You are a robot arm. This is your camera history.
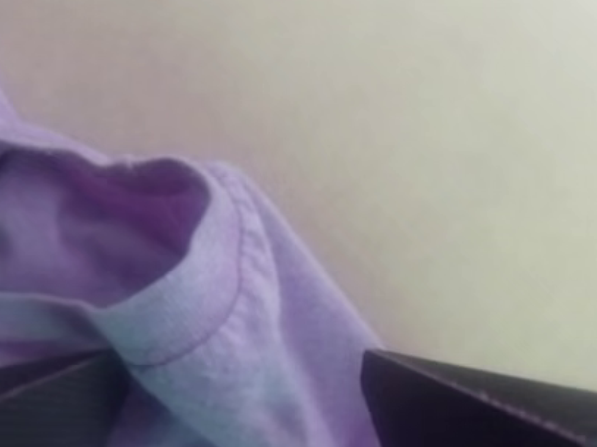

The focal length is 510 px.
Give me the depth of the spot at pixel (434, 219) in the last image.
It's roughly 177 mm from the lens.
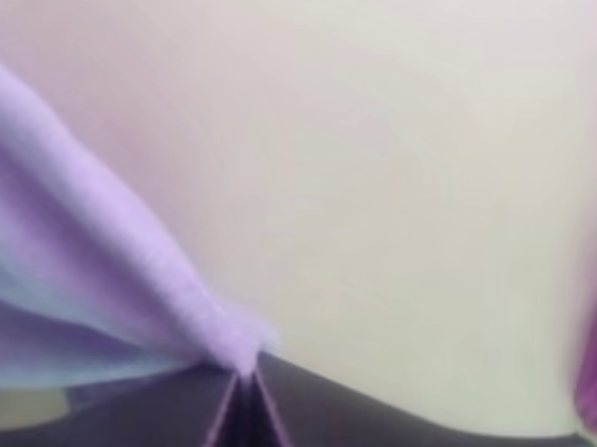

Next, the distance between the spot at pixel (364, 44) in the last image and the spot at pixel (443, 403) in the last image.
Looks like 175 mm.
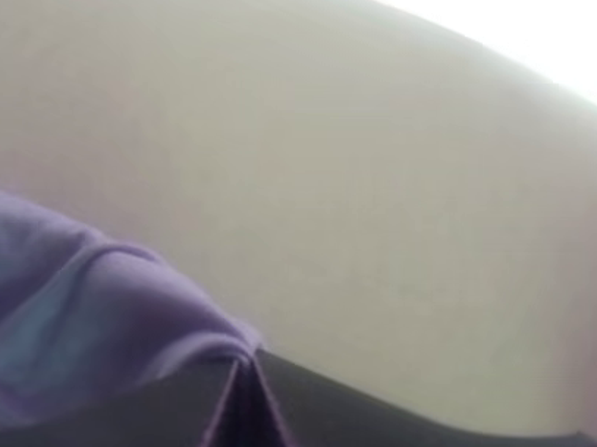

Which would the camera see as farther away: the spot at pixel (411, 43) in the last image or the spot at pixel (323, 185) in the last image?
I think the spot at pixel (411, 43) in the last image.
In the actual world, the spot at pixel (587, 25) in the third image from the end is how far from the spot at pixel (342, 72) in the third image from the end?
roughly 141 mm
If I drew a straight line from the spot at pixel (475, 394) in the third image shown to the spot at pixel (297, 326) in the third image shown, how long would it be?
Best guess: 96 mm.
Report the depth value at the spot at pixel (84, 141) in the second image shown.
Roughly 230 mm from the viewpoint.
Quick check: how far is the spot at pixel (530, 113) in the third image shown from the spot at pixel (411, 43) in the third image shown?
I get 97 mm.
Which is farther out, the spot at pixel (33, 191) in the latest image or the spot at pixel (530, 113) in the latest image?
The farther one is the spot at pixel (530, 113) in the latest image.
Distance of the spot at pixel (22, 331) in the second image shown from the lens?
199 mm from the camera.
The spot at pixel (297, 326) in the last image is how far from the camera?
Looks like 236 mm.
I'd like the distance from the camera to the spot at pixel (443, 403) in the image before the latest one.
That's 214 mm.
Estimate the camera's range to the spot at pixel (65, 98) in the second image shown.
Roughly 234 mm from the viewpoint.
